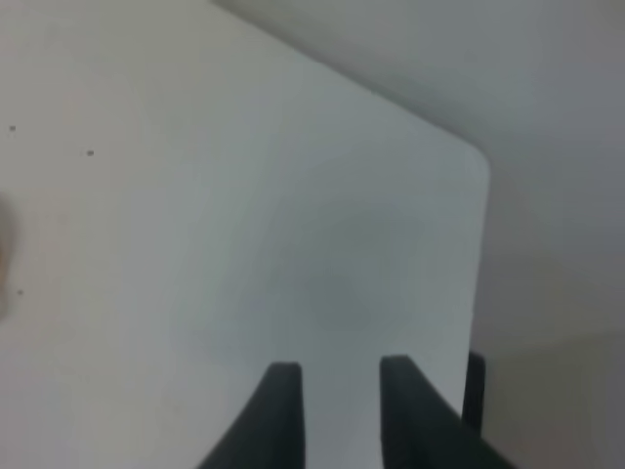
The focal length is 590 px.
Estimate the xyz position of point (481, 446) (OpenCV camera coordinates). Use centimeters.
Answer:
(2.3, 3.0, 8.4)

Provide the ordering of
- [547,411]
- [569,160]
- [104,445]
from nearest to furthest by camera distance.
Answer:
1. [104,445]
2. [569,160]
3. [547,411]

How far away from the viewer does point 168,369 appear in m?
0.472

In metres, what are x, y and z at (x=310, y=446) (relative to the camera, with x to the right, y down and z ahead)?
(-0.004, 0.176, 0.502)

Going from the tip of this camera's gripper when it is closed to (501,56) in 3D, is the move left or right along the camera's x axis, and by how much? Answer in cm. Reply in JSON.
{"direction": "right", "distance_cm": 17.3}

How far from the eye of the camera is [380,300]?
1.874ft

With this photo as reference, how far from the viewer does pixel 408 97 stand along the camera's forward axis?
0.656 meters

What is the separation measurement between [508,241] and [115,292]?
0.549 m

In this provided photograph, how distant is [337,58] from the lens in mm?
640

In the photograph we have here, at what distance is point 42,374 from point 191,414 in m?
0.114

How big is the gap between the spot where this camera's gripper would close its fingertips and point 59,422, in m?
0.379

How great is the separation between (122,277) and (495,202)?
0.484 m

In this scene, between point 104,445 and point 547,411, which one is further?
point 547,411

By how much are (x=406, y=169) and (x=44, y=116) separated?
0.350m

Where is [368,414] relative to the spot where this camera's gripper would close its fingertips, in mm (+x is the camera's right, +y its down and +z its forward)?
(46, 130, 413)

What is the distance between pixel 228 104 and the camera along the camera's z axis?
1.852 feet

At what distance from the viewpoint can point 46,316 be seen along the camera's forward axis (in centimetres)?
44.9

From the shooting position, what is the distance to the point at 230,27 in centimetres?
59.3

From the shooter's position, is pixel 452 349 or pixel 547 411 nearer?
pixel 452 349

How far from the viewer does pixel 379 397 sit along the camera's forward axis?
1.777ft

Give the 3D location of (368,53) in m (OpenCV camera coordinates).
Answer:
(0.056, -0.189, 0.619)

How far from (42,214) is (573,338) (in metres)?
0.820

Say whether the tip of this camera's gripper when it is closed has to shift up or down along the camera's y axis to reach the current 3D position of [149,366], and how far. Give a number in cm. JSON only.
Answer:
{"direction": "down", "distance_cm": 7.3}

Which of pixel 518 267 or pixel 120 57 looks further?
pixel 518 267

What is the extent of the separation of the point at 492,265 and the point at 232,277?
1.630 ft

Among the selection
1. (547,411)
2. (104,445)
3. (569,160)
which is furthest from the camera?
(547,411)

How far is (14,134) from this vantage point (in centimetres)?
47.9
